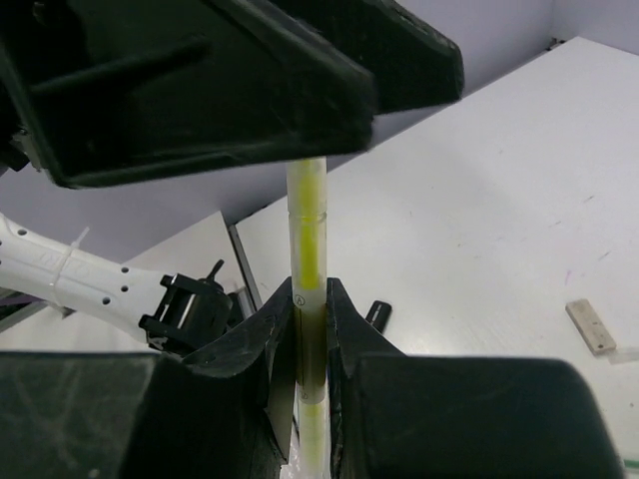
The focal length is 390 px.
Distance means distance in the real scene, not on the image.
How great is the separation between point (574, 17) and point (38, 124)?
0.856 metres

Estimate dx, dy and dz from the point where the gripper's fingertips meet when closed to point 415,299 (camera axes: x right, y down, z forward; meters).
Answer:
(0.111, 0.057, 0.322)

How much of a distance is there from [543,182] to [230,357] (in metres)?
0.547

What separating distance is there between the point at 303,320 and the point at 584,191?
0.506m

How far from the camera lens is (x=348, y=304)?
0.112m

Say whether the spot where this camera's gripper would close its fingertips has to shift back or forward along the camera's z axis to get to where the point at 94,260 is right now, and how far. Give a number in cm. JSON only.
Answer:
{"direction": "forward", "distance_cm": 23.8}

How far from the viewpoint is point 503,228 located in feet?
1.622

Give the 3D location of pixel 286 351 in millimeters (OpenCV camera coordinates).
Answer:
(-11, 30, 102)

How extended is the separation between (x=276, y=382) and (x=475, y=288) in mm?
414

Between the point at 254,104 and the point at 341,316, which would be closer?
the point at 254,104

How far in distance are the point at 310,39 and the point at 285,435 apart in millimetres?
94

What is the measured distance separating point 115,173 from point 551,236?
0.490m

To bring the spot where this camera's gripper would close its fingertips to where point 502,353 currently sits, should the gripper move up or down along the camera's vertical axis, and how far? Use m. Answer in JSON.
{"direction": "down", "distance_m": 0.101}

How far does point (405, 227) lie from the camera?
0.547 m

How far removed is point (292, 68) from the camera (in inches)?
2.69

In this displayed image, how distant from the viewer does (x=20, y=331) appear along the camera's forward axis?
2.222 ft

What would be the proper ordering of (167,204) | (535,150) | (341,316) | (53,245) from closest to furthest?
(341,316), (53,245), (535,150), (167,204)

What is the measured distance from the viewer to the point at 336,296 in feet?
0.392

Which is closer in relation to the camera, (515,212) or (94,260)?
(94,260)

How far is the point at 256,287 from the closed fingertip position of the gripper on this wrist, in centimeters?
43.3

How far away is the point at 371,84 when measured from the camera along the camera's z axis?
0.066 m

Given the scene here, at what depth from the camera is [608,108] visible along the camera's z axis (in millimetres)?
563

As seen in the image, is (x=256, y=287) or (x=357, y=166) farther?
(x=357, y=166)

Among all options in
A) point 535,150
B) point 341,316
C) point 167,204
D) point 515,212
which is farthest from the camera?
point 167,204

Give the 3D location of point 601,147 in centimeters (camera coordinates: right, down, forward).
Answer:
(36.9, -12.1, 52.4)

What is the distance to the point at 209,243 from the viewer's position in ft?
2.138

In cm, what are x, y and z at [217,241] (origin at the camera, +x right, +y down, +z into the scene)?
(-18.4, 0.9, 64.9)
